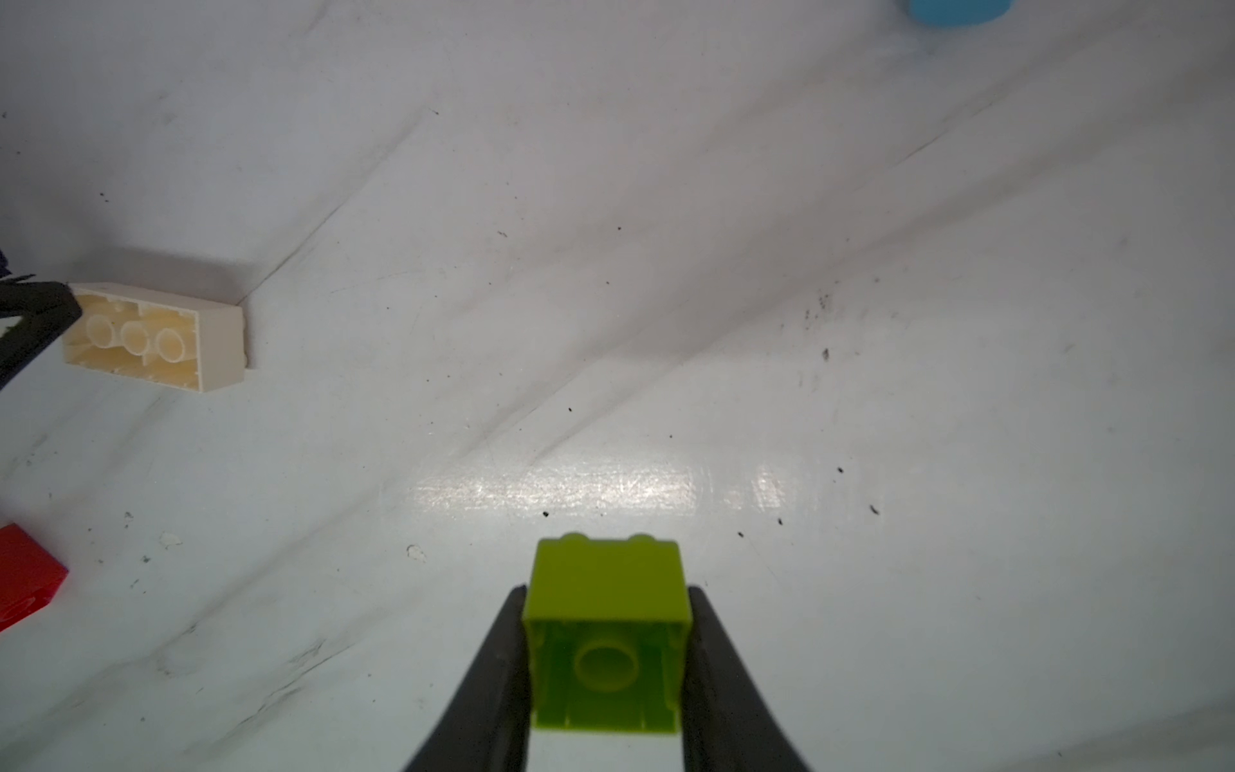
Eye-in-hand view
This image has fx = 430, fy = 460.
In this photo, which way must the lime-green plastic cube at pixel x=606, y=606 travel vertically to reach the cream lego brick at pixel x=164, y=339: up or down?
up
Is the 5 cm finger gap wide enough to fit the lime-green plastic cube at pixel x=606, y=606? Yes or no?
yes
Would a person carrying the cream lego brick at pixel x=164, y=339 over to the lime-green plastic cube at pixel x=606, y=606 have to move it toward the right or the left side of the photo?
right
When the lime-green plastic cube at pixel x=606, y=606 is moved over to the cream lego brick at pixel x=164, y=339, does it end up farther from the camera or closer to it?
farther
